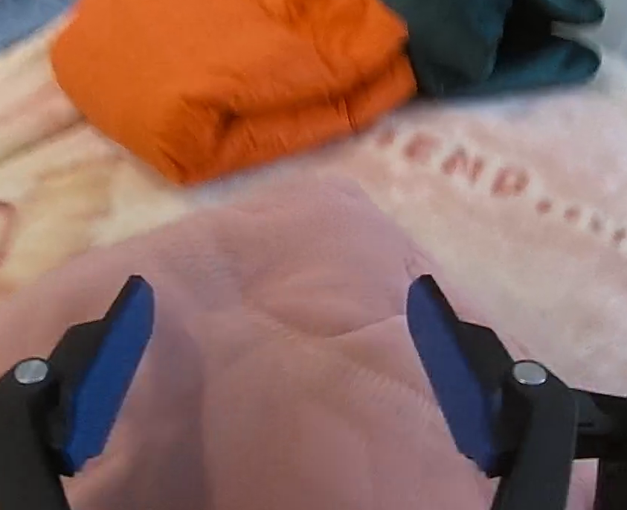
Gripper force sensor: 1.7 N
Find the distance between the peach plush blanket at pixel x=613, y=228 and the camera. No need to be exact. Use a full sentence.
From where the picture was taken, the peach plush blanket at pixel x=613, y=228 is about 28 cm away.
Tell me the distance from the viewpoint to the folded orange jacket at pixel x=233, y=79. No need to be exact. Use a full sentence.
The scene depth at the folded orange jacket at pixel x=233, y=79 is 26 cm.
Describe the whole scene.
A gripper with two black fingers and blue pads hovers over a pink quilted fabric item. Behind it, a folded, puffy orange item and a dark green one rest on a soft, pale peach blanket with reddish lettering.
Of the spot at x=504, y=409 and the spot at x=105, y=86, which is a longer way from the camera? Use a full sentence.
Measured from the camera, the farther of the spot at x=504, y=409 and the spot at x=105, y=86 is the spot at x=105, y=86.
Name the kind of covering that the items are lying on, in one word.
Blanket
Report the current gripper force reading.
The gripper force reading is 1.7 N.
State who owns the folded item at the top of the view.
Can't tell from the photo.
